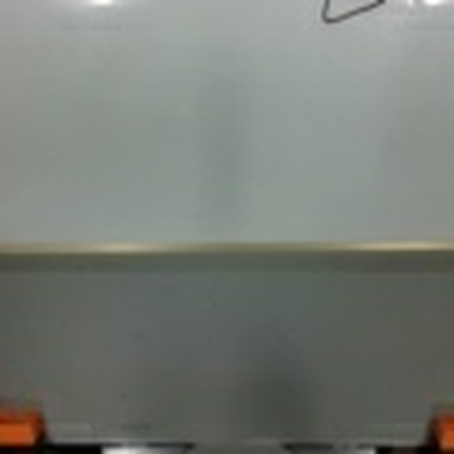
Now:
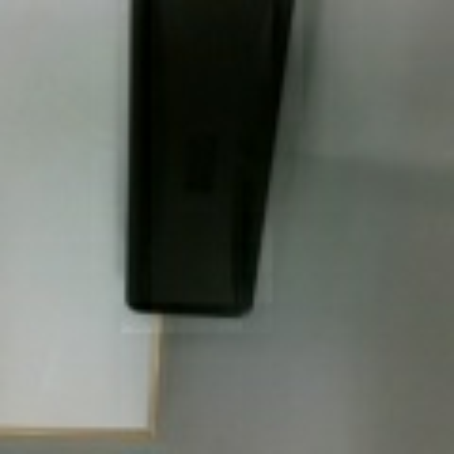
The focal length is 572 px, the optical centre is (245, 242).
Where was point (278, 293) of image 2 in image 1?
out of view
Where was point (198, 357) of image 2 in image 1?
out of view
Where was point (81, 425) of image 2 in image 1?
out of view
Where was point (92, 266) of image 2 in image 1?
out of view
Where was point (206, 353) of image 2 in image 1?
out of view
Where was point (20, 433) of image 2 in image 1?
out of view
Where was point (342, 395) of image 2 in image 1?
out of view
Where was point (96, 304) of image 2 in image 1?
out of view
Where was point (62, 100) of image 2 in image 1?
out of view
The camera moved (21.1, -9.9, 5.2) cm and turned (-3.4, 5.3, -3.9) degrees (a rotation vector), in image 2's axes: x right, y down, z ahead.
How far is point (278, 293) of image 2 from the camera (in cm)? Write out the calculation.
In image 1: out of view, so can't triangulate
Depth ≈ 26.9 cm
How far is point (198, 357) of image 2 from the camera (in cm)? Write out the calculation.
In image 1: out of view, so can't triangulate
Depth ≈ 28.1 cm
